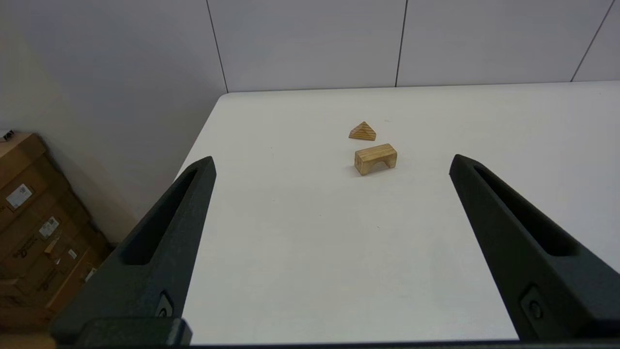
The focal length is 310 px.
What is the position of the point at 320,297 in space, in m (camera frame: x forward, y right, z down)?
(0.341, 0.006, 0.130)

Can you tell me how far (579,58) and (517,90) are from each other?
0.146 m

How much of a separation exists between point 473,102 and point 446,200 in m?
0.331

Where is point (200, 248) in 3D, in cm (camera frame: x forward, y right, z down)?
(39.4, -14.4, 8.9)

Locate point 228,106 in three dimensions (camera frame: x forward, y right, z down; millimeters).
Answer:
(687, -189, -159)

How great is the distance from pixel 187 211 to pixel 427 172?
0.457 metres

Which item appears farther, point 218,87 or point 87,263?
point 87,263

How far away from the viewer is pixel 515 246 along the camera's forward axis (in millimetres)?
84

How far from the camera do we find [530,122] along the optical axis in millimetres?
598

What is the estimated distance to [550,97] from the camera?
67.0cm

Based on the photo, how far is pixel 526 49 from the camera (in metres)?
0.675

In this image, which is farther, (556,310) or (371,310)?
(371,310)

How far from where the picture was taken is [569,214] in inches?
16.45

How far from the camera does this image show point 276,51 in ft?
2.247

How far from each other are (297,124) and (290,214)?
0.239m

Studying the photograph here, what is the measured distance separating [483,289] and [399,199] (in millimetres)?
157

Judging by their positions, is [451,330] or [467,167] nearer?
[467,167]

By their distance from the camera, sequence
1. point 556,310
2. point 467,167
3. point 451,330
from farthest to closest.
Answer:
1. point 451,330
2. point 467,167
3. point 556,310

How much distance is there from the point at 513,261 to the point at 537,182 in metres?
0.476

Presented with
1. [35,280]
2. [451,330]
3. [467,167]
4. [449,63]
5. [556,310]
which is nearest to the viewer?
[556,310]

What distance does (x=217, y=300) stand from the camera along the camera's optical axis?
34.2cm

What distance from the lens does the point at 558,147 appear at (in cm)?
53.3

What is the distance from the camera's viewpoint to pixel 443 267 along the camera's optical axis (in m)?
0.365
